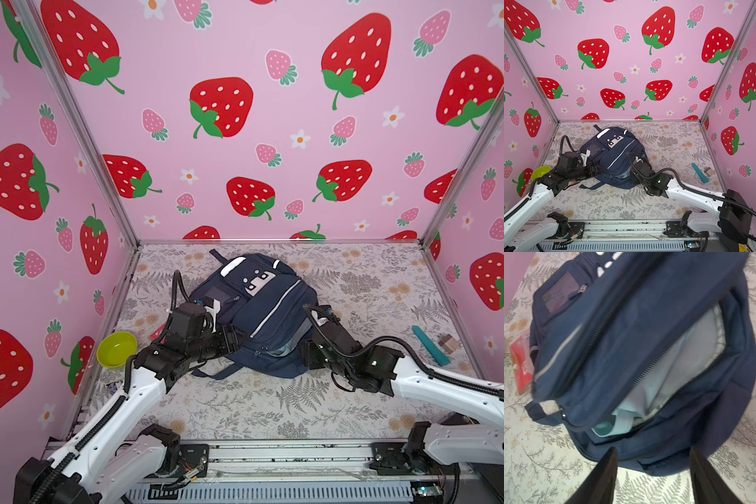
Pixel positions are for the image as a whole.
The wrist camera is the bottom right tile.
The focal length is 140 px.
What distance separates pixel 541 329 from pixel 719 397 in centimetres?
31.9

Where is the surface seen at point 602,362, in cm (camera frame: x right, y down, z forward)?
(-2.0, -1.1, 11.6)

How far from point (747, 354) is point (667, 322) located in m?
0.121

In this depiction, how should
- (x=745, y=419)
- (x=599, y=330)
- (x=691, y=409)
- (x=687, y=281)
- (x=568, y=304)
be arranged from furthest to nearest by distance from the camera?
(x=568, y=304)
(x=745, y=419)
(x=691, y=409)
(x=599, y=330)
(x=687, y=281)

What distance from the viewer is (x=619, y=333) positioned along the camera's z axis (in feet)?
0.354

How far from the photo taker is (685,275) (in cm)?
8.8

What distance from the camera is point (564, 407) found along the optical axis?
0.491 ft

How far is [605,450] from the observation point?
0.165 m

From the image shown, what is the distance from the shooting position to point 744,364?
0.149 m

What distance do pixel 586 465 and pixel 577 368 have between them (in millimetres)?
201

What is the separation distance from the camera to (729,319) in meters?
0.160

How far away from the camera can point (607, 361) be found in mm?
113

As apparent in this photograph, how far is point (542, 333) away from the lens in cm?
29.0

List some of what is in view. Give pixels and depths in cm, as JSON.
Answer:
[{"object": "flat red packet", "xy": [521, 365], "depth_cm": 39.3}]

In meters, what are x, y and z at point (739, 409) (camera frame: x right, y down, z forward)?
(0.123, 0.033, 0.140)

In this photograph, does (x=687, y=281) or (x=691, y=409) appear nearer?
(x=687, y=281)

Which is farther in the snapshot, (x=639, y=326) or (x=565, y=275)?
(x=565, y=275)

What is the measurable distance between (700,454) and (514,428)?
409 millimetres
